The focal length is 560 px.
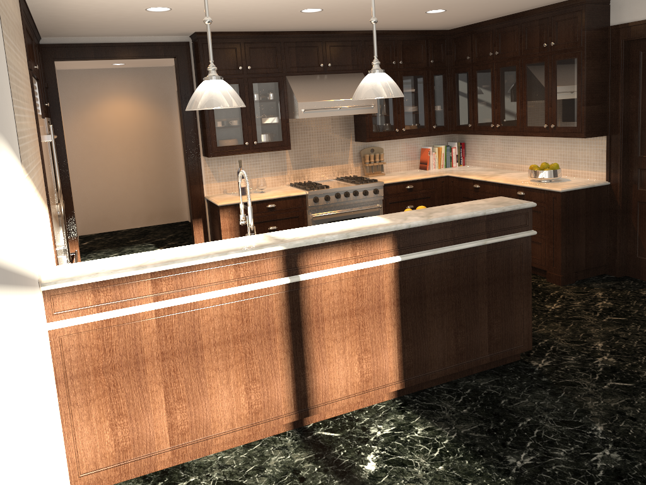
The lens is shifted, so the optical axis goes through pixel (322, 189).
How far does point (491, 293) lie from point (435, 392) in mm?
702

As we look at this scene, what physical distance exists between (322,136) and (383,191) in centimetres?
99

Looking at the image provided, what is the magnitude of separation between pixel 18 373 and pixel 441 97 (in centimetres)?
595

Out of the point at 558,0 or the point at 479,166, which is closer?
the point at 558,0

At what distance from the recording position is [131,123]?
29.5 ft

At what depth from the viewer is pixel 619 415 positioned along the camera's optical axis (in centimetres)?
307

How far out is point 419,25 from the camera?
6143mm

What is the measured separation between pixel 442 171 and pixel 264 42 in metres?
2.62

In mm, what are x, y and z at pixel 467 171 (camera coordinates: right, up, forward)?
(1717, 217, 6605)

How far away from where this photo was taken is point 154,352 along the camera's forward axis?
270 cm

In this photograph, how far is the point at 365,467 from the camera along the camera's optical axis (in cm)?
277

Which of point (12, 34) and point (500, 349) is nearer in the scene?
point (12, 34)

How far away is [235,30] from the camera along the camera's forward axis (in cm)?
561

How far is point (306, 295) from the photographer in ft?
9.86

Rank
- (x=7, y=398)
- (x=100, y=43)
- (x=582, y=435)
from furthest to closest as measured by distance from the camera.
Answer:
(x=100, y=43), (x=582, y=435), (x=7, y=398)

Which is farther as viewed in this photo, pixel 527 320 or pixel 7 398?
pixel 527 320

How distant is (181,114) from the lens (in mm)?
5878

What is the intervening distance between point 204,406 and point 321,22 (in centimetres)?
382

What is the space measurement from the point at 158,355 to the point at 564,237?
3877 millimetres

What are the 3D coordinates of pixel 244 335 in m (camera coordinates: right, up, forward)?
(-0.41, -0.75, 2.88)

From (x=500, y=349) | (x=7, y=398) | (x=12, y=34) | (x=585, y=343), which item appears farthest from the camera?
(x=585, y=343)

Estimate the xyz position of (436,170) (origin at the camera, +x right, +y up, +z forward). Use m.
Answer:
(1.39, 0.23, 6.85)

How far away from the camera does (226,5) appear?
428 centimetres
